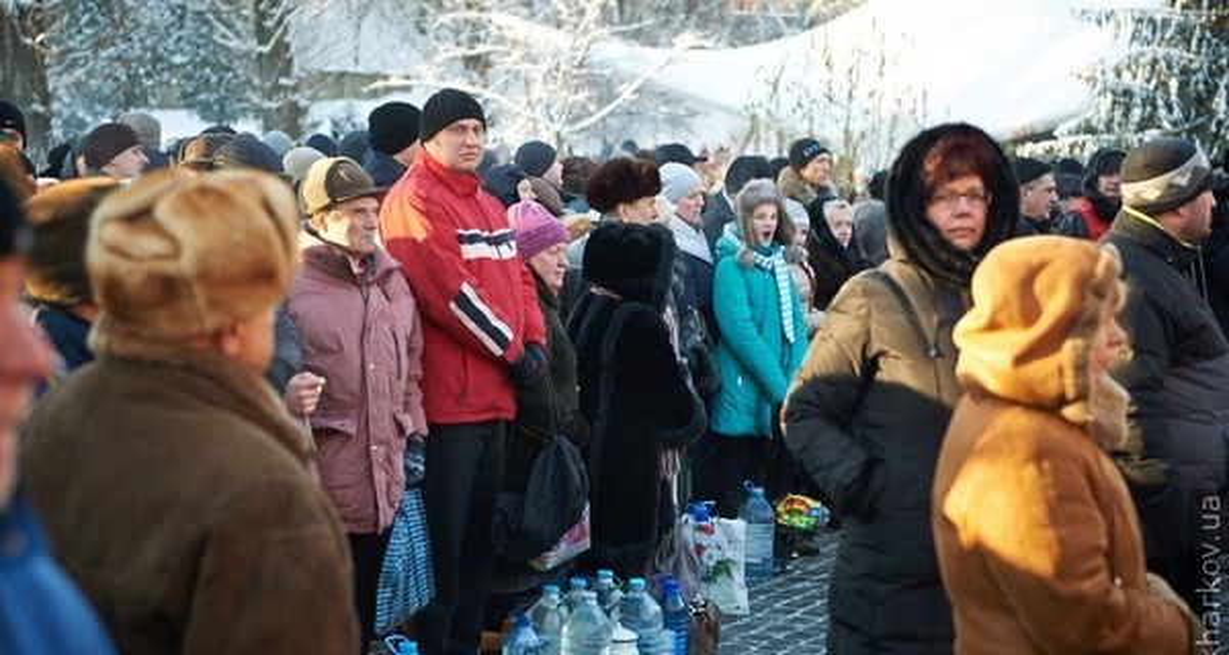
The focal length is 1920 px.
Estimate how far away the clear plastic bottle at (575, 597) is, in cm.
746.9
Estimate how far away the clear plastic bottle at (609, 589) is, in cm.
760.2
